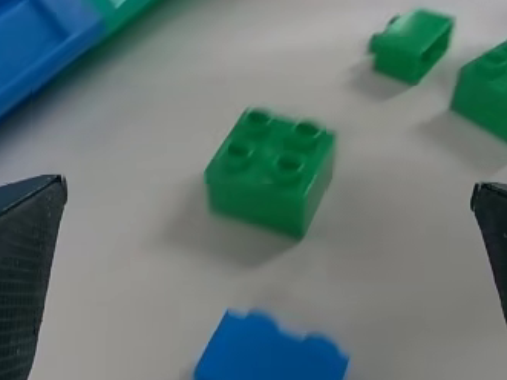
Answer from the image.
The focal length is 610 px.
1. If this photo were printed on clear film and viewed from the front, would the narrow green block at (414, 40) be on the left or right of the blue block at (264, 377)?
right
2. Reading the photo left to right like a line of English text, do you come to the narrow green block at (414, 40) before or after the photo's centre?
after
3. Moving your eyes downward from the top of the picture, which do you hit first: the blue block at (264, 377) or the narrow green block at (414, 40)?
the narrow green block
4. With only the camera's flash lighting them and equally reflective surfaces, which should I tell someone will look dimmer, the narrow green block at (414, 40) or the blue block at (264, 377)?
the narrow green block
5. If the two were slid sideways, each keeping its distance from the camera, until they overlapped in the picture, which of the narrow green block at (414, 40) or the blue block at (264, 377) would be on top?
the blue block
